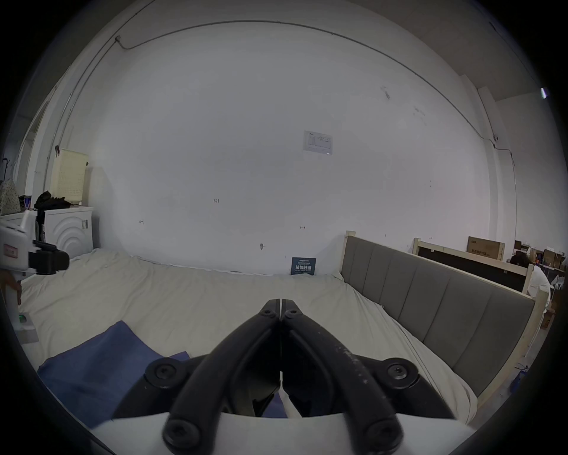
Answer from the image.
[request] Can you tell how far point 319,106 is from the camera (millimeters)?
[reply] 1099 mm.
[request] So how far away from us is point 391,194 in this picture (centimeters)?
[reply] 124.5 cm.
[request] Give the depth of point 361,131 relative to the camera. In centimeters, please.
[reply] 116.2 cm.
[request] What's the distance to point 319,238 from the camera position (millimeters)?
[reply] 1197 mm.
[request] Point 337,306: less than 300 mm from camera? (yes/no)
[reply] No.
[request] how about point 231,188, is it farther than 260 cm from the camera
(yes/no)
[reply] No.
